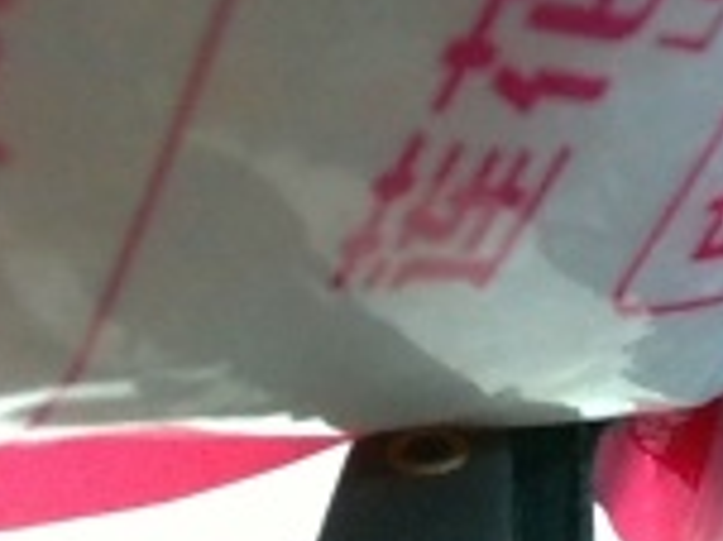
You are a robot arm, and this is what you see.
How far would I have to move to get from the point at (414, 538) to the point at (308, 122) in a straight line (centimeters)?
About 2.8cm, straight-line.
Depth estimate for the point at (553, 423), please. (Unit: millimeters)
Looks like 74mm.
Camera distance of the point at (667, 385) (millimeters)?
The camera is 73mm from the point at (667, 385).
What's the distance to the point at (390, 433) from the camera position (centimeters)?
About 7.5cm from the camera.
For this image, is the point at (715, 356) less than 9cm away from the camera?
yes
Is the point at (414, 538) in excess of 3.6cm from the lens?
yes
